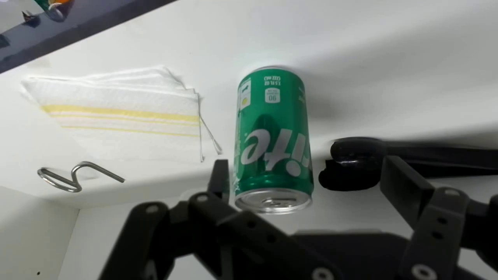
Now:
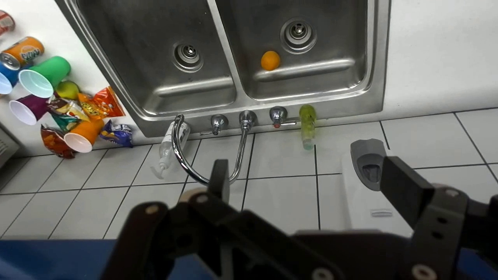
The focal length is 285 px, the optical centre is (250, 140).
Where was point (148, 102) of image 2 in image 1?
out of view
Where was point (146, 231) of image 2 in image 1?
on the gripper
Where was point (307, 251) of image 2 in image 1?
on the gripper
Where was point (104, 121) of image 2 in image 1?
out of view
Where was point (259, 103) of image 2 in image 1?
out of view
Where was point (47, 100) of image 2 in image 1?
out of view
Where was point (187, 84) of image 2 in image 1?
out of view
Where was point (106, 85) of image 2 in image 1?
out of view
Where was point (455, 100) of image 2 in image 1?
out of view
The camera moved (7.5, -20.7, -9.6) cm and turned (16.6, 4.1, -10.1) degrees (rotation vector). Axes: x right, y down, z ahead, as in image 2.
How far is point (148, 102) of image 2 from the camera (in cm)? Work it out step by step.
In image 1: out of view, so can't triangulate
Depth by eye: about 101.5 cm
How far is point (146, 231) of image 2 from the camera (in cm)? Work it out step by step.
In image 1: it moves with the camera, so can't triangulate
Depth by eye: about 9.6 cm
